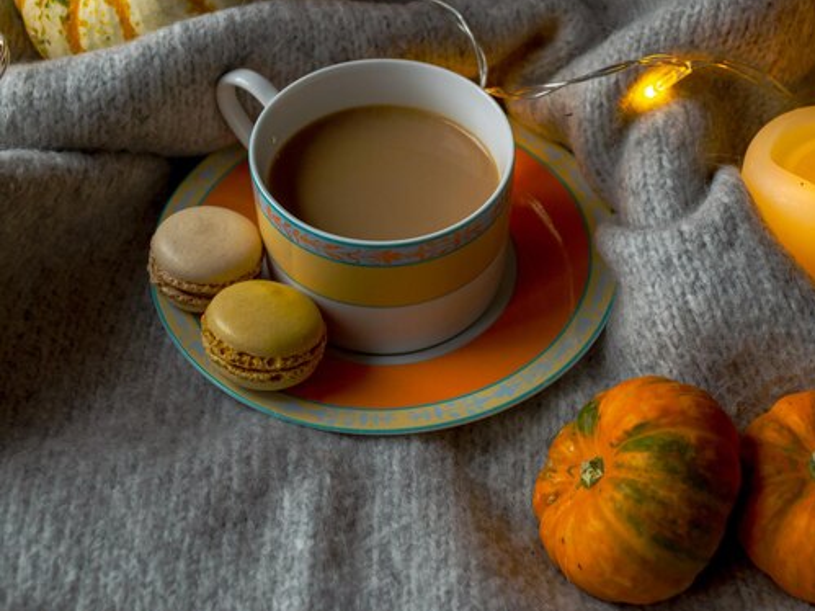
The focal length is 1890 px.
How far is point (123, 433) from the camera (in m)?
0.61
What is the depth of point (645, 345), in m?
0.61
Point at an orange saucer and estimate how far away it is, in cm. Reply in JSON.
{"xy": [469, 360], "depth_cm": 62.8}
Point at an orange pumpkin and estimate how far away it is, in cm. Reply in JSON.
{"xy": [639, 490], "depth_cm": 55.0}
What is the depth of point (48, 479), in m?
0.59
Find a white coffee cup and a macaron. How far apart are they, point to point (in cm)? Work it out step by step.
White coffee cup: pixel (378, 268), depth ≈ 59.8 cm
Macaron: pixel (263, 335), depth ≈ 59.6 cm
Difference across the image ≈ 4.2 cm
Depth difference = 59.8 - 59.6 = 0.2 cm
Distance = sqrt(difference across the image^2 + depth difference^2) = sqrt(4.2^2 + 0.2^2) = 4.2 cm
